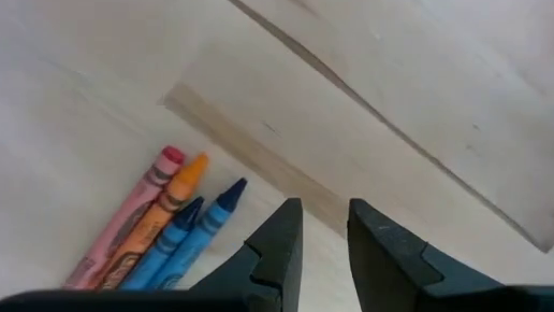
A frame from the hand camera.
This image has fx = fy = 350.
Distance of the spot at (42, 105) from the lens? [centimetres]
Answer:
13.1 centimetres
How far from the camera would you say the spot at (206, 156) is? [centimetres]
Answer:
12.8 centimetres
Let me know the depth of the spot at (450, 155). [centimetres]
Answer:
12.7 centimetres
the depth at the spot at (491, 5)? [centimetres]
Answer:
11.8 centimetres
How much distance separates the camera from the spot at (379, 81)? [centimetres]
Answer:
12.4 centimetres
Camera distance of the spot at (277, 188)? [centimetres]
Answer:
13.2 centimetres
